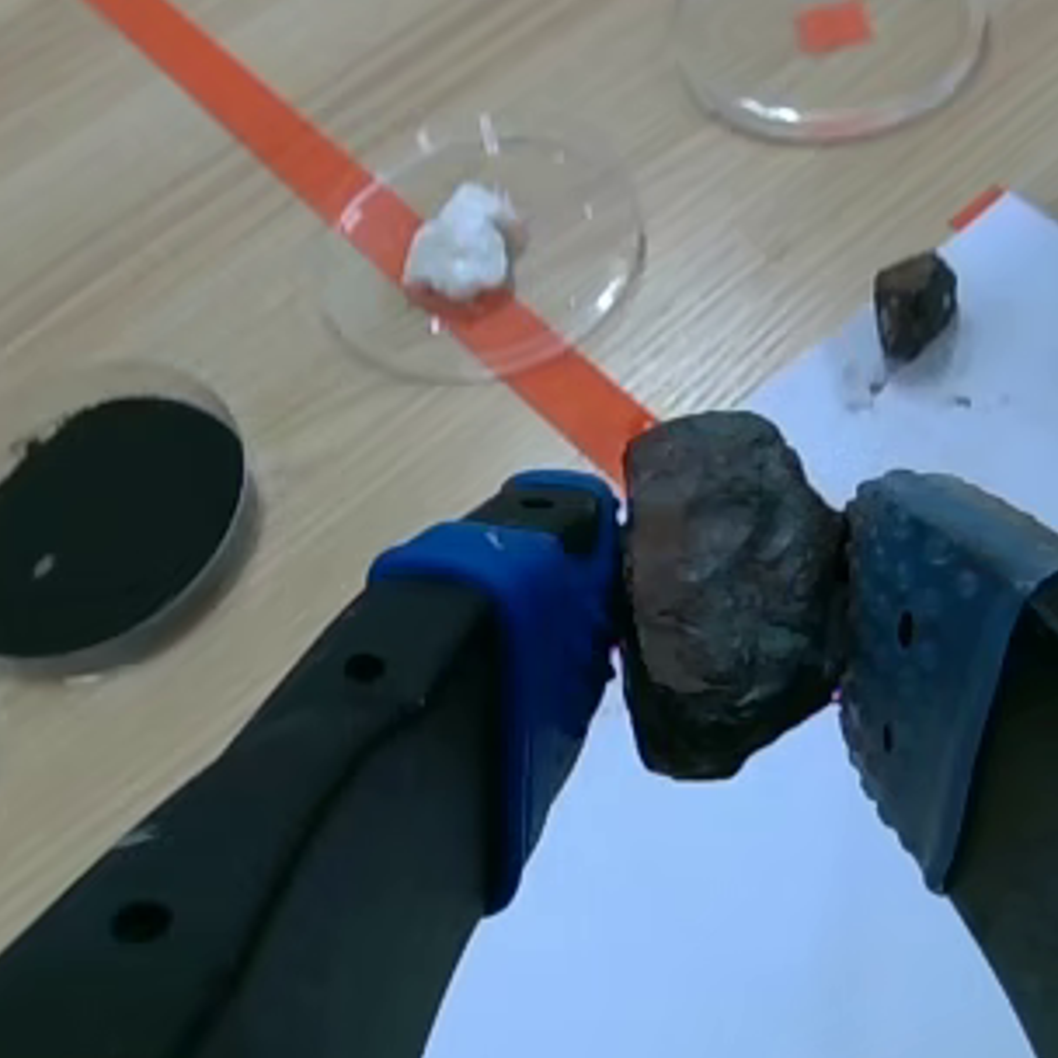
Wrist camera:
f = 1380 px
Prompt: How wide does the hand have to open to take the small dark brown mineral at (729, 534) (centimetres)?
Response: 2.3 centimetres

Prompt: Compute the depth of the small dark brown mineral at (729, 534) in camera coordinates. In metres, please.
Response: 0.137 metres

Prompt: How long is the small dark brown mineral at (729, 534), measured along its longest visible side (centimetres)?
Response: 3.7 centimetres

